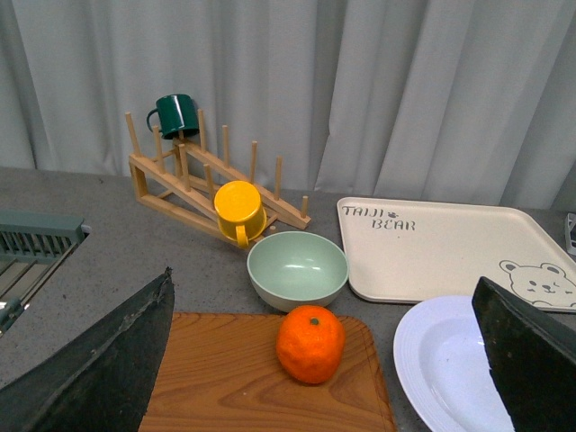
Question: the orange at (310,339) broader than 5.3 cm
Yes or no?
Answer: yes

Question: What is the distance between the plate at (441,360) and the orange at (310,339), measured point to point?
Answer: 17.9 cm

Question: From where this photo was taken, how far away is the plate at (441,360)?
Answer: 42.2 cm

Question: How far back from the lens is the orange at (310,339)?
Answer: 35.4 cm

